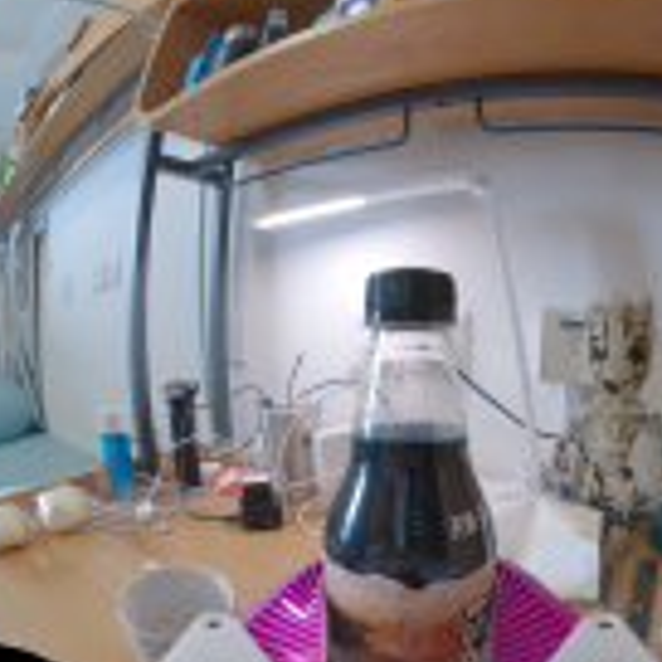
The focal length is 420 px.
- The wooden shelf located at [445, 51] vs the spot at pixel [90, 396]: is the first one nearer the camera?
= Yep
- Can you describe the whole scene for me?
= A bottle of dark drink is in the foreground, with bright magenta ribbed pads on either side of it. Behind it, a wooden desk holds a speckled pale cup, tangled cables, a blue bottle and a robot-like figure, with a slim lit lamp against the white wall. Wooden shelves on dark metal supports run overhead.
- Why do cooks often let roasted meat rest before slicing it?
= Resting helps the meat keep more of its juices when it is cut.
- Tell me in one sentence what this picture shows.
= A close-up bottle with a black cap and dark liquid stands out in front of a cluttered wooden desk with shelving above it.
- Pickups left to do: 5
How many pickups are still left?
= 5 pickups
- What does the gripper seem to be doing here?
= It seems to be grasping or holding a bottle of dark liquid above a desk.
